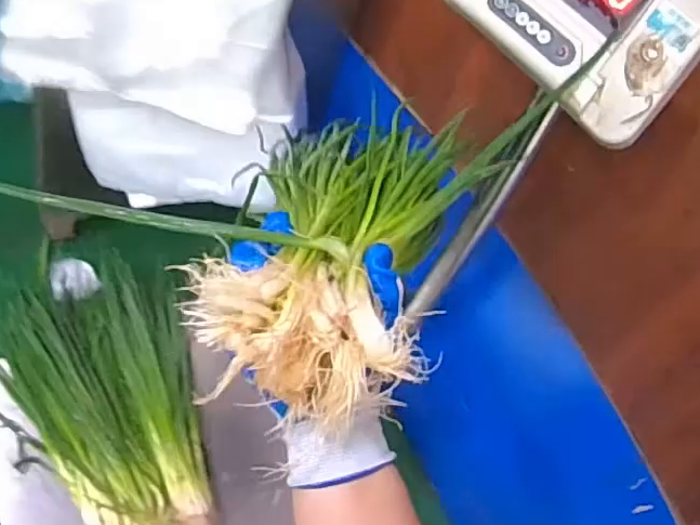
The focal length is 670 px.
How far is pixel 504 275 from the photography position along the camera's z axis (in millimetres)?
897

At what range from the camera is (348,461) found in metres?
0.40

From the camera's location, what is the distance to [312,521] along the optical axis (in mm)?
396

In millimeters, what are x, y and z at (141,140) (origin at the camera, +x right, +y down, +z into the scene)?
(-258, -151, 790)

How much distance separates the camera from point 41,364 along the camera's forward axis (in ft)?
2.69

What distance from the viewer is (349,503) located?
38.9 cm

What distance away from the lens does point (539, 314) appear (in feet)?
2.79

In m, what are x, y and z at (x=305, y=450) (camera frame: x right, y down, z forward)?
(-0.021, 0.114, 0.396)

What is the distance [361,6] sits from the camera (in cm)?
99.9

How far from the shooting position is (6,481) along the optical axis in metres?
0.76

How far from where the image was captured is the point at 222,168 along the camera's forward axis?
0.81 metres

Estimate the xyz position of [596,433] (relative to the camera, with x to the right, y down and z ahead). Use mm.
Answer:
(326, 223, 800)
